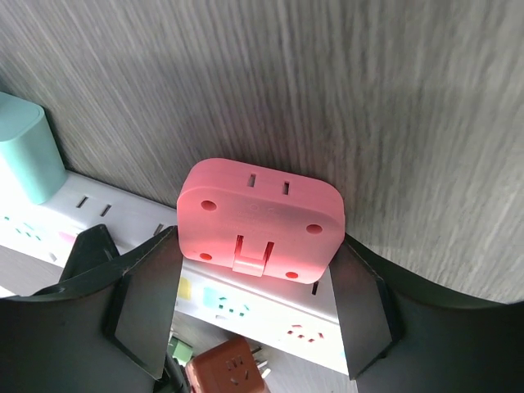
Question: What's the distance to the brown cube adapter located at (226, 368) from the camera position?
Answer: Roughly 0.302 metres.

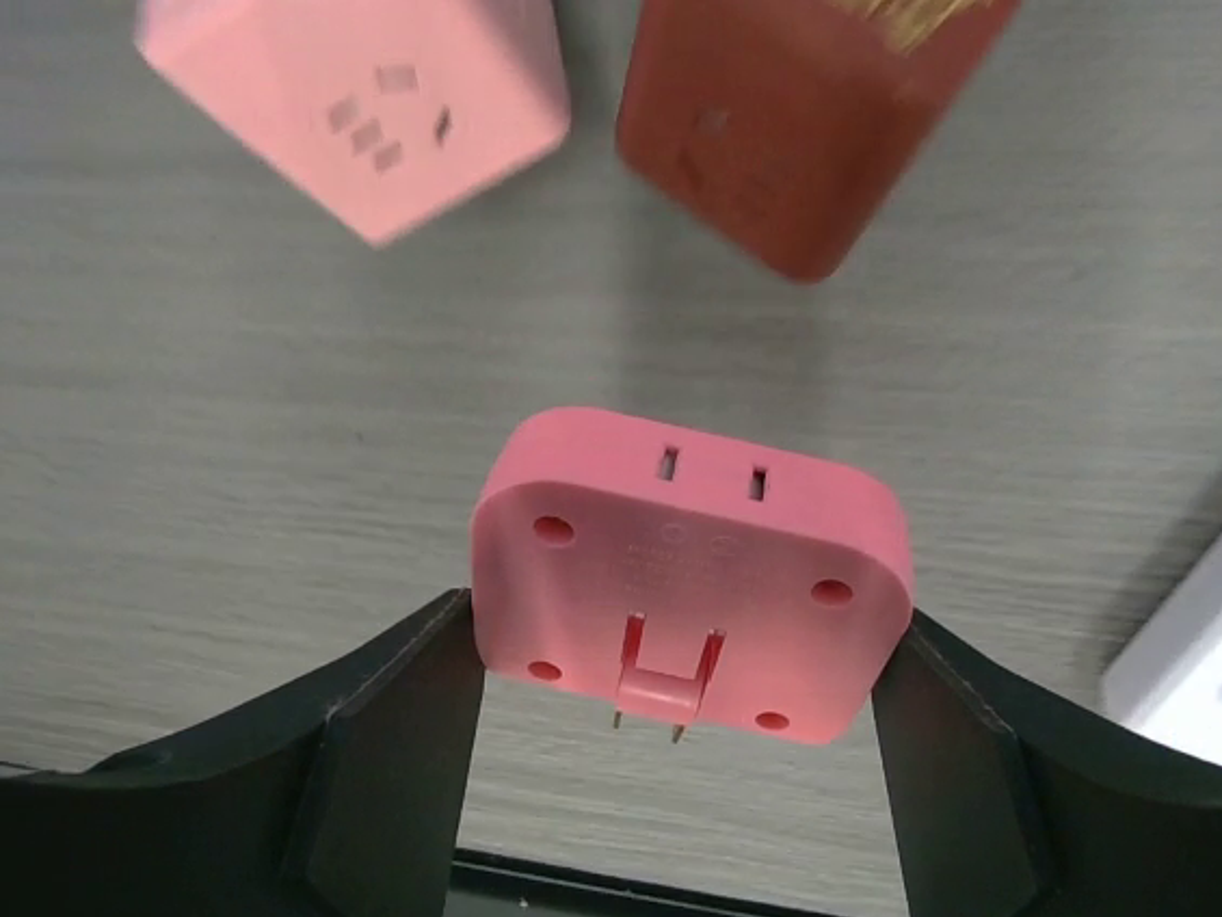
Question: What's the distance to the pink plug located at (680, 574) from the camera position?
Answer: Roughly 0.121 metres.

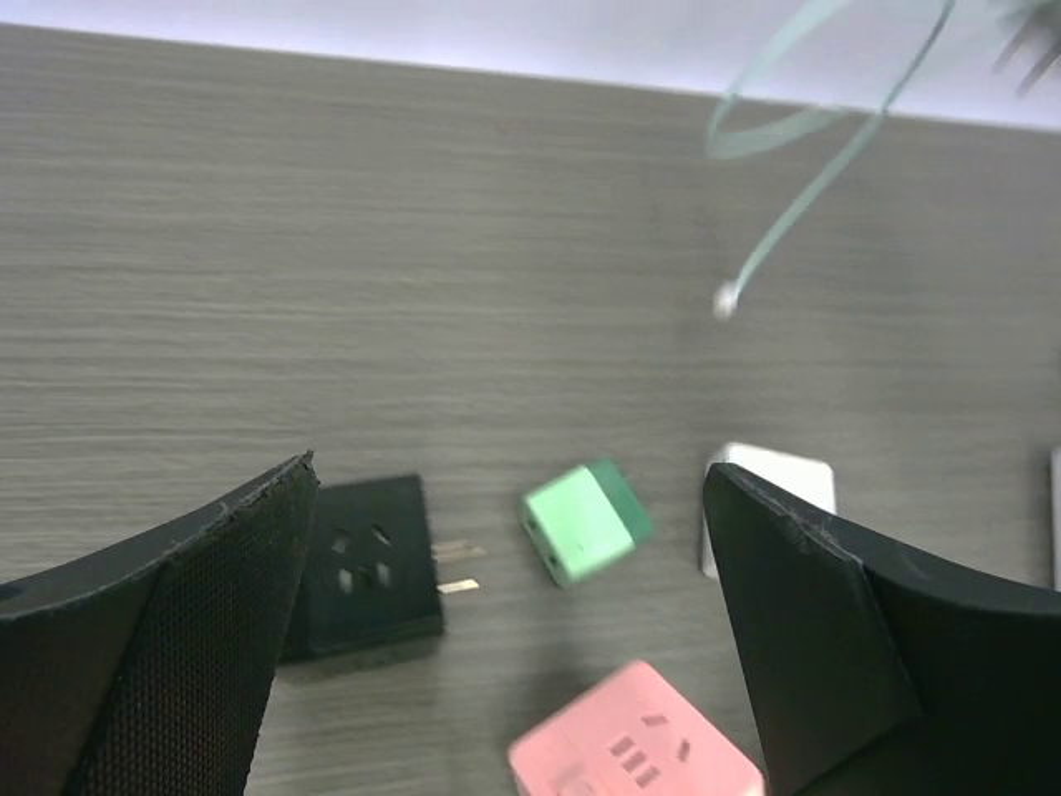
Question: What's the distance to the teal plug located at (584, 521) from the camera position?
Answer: Roughly 0.275 metres.

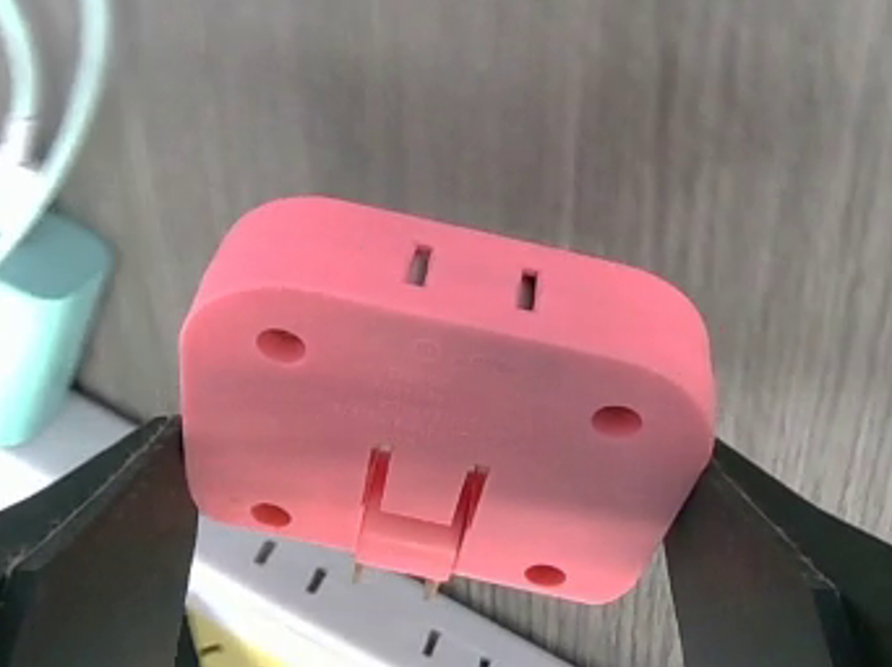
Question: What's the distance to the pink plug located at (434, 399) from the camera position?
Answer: Roughly 0.122 metres.

